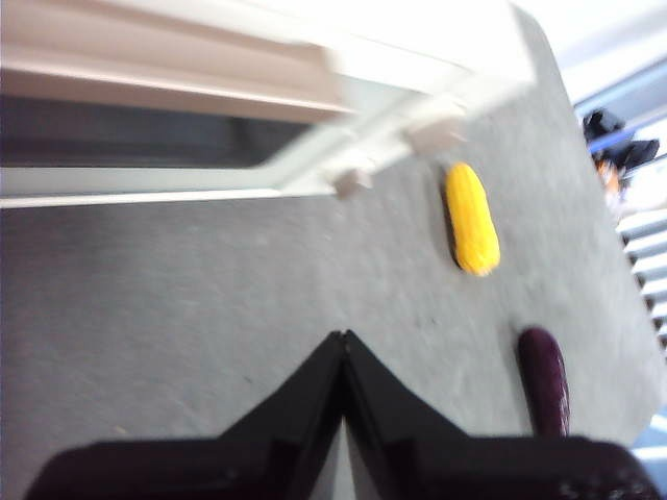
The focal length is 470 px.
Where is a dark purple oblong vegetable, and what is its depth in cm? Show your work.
Location: (540, 358)
Edge pixels: (525, 386), (564, 378)
Size in the image = sqrt((564 - 525)^2 + (386 - 378)^2) = 40 px
Real size: about 4.2 cm
Depth = focal length * real size / size in the image = 470 * 4.2 / 40 = 49.4 cm
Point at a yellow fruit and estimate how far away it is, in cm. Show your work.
Location: (477, 249)
Edge pixels: (462, 163), (481, 275)
Size in the image = sqrt((481 - 462)^2 + (275 - 163)^2) = 114 px
Real size: about 13.0 cm
Depth = focal length * real size / size in the image = 470 * 13.0 / 114 = 53.6 cm
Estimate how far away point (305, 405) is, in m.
0.09
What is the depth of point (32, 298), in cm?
25.9
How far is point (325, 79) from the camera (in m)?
0.17
